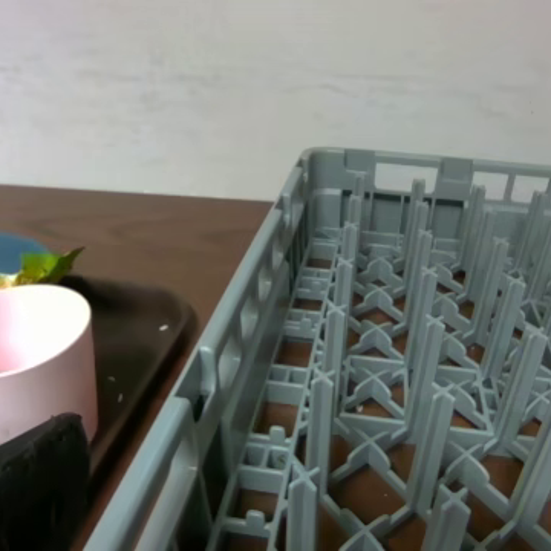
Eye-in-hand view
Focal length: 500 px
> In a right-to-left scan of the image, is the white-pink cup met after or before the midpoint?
after
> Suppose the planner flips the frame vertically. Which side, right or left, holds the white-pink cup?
left
